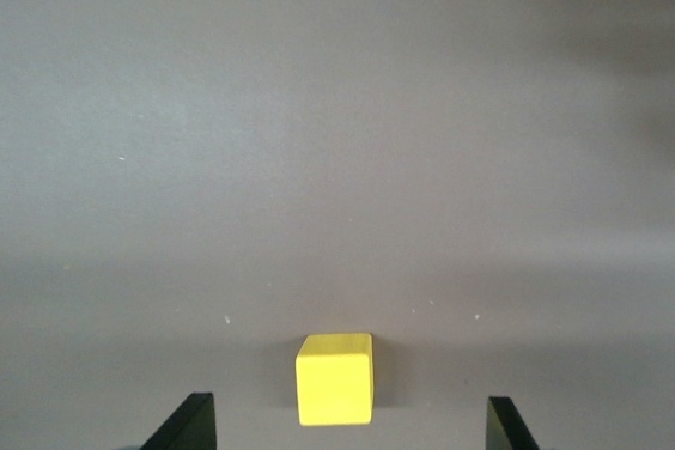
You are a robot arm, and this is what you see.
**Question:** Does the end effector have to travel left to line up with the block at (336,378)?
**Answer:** Yes.

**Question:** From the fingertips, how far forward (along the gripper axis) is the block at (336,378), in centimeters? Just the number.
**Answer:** 14.2

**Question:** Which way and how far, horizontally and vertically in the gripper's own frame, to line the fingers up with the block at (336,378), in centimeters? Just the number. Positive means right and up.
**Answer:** (-2.1, -5.1)

